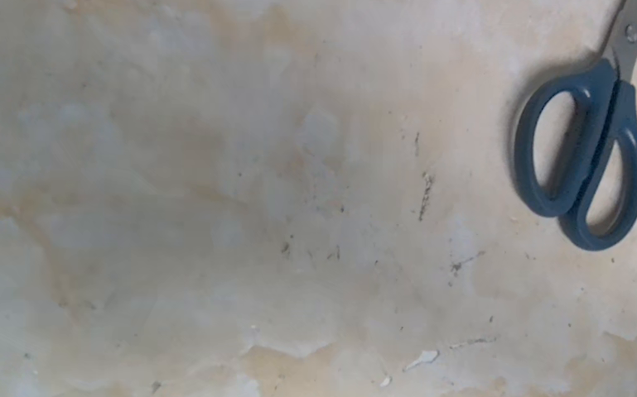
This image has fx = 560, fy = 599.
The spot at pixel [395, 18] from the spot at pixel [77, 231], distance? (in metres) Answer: 0.122 m
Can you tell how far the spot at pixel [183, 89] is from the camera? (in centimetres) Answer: 17.4 cm
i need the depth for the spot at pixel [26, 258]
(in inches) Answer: 6.2 in
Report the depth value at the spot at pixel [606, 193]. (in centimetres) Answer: 22.4 cm
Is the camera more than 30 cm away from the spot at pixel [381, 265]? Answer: no
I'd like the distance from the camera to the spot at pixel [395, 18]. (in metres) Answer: 0.200 m
